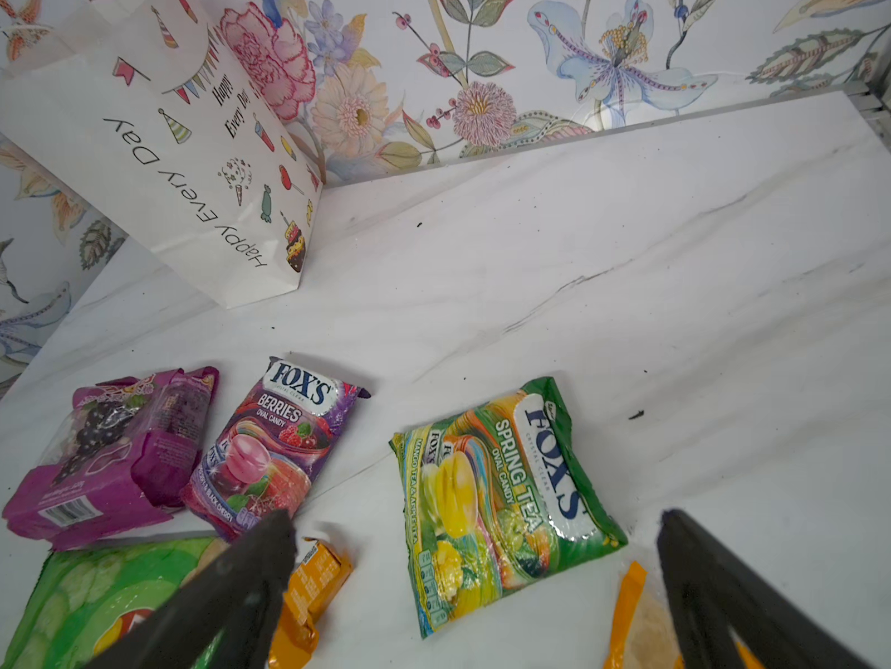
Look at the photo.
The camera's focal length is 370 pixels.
Sharing only one half of the picture, left or right, which half would mostly leave out the purple grape pack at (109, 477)?
=> right
Which edge of the purple grape pack, left or right as the camera sees it, should a person grab to hold it at the end farthest from the gripper?
=> left
